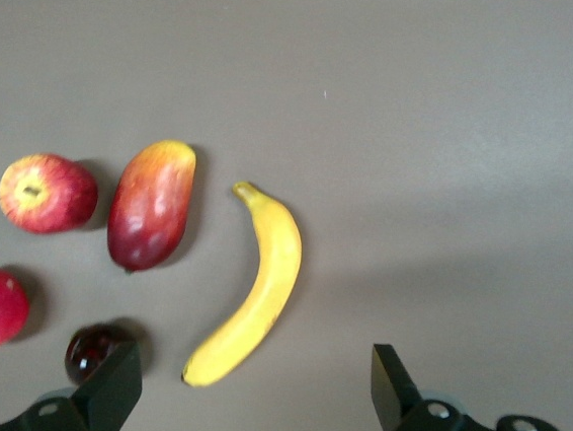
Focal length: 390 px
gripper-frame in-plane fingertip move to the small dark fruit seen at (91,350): 150 millimeters left, then 66 millimeters down
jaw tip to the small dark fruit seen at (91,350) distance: 230 millimeters
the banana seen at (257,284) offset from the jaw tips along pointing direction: 179 millimeters
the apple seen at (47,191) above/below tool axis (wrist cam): 69 millimeters up
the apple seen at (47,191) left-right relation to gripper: Left
